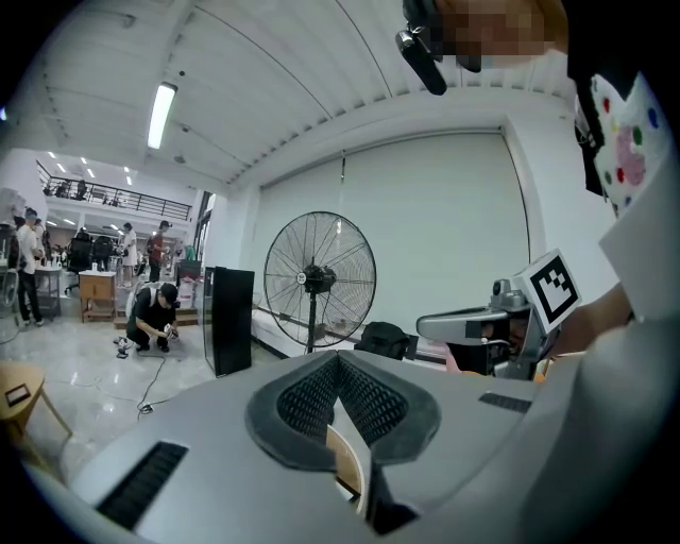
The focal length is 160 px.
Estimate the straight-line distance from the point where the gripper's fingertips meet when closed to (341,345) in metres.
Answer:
1.608

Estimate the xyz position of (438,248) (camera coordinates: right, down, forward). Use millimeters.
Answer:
(830, -194, 1187)

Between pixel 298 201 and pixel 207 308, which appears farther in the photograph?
pixel 298 201

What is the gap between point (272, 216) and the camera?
2.346m

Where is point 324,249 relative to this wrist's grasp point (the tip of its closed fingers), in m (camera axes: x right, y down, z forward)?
(-0.083, -0.183, 0.809)

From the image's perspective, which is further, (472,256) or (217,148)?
(217,148)

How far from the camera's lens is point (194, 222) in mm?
5265

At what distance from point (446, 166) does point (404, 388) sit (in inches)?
70.06

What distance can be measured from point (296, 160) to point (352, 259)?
1.979 m

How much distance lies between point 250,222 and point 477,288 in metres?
3.195

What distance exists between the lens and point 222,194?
2.951 meters

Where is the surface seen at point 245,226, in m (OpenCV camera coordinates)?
(-1.575, -0.772, 2.494)

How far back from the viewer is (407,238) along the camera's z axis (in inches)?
52.17

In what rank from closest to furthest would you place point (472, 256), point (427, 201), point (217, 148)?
point (472, 256) → point (427, 201) → point (217, 148)

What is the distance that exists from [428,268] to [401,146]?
51.69 inches

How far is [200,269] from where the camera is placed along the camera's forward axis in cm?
290.0

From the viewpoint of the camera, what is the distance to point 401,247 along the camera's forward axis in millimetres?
1350

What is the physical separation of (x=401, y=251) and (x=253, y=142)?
2561mm

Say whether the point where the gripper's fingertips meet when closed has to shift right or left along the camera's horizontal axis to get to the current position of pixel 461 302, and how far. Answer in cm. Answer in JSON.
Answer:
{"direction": "right", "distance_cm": 96.9}

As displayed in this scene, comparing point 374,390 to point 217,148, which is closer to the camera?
point 374,390

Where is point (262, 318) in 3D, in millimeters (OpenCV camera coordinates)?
(-1064, 670, 2126)

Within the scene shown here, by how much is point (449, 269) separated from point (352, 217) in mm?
1048

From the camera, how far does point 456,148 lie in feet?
3.565

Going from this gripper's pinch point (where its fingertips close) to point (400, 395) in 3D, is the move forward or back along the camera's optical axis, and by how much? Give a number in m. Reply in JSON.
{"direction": "back", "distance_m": 0.051}

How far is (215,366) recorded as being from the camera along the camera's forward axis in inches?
45.68

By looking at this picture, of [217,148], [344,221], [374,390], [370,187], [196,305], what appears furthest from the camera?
[196,305]

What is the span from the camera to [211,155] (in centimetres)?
194.4
